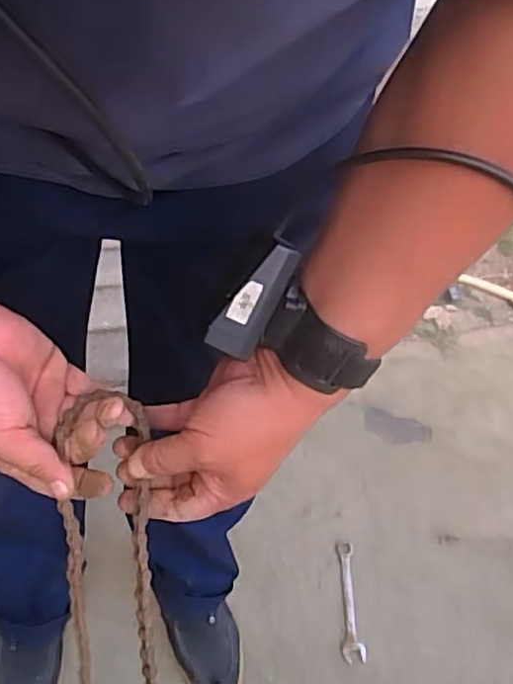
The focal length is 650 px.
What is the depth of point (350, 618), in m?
1.009
